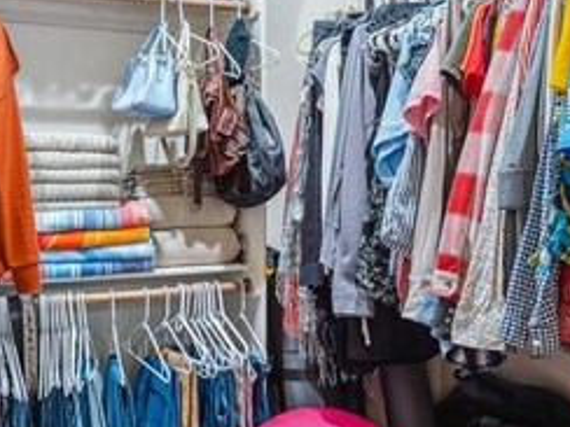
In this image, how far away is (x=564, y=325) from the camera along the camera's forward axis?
4.63 feet

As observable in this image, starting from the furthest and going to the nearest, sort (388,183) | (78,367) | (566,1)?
1. (78,367)
2. (388,183)
3. (566,1)

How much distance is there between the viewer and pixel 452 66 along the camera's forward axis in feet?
5.41

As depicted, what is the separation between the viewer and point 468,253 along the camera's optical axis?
161cm

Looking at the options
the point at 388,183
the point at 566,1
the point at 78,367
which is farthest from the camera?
the point at 78,367

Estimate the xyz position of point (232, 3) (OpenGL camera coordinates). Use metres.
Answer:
(-0.20, 0.78, -2.53)

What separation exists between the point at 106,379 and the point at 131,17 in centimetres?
133

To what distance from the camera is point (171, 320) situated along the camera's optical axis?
2.55 m

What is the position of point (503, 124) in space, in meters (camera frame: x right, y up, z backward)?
(0.45, 0.19, -1.54)

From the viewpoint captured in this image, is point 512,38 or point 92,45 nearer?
point 512,38

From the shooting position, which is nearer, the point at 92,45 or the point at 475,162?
the point at 475,162

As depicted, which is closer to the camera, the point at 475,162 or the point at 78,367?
the point at 475,162

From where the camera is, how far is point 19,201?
6.44 feet

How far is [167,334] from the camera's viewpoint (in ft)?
8.25

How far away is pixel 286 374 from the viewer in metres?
2.70

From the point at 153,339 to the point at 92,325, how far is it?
0.26 meters

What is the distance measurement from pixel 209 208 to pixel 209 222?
51 mm

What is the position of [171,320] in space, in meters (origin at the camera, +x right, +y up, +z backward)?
(-0.42, -0.39, -2.55)

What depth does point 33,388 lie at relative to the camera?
215cm

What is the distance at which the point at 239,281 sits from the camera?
2.63 meters

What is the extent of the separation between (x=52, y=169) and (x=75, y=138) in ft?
0.47

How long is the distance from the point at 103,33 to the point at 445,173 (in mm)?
1486

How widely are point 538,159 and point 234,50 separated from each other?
1279 millimetres
